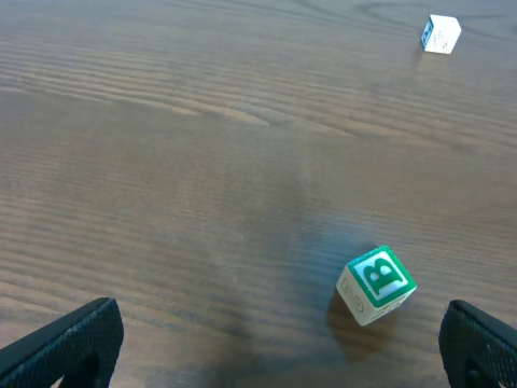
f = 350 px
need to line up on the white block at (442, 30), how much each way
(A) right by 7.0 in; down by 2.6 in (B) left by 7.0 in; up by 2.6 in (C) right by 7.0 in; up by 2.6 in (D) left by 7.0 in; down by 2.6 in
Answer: C
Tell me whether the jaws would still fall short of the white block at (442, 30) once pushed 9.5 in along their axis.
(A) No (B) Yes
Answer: B
